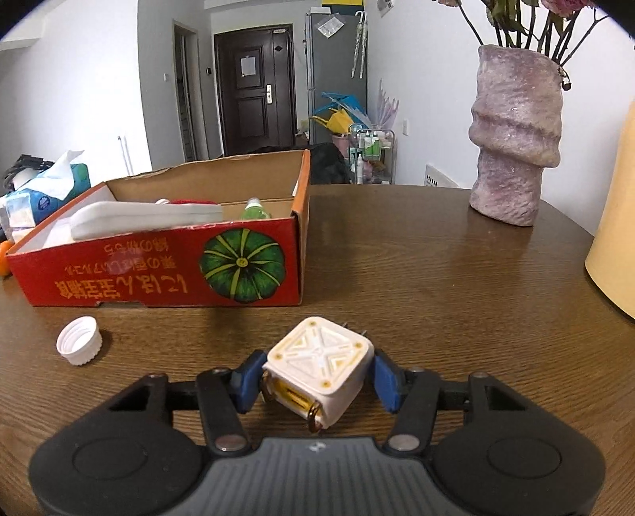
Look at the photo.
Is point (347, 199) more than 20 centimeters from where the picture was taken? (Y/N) Y
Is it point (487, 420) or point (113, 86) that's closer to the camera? point (487, 420)
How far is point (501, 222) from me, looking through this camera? ~34.3 centimeters
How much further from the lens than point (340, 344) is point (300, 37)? ~300.6 centimeters
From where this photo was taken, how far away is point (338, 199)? ~39.4 centimeters
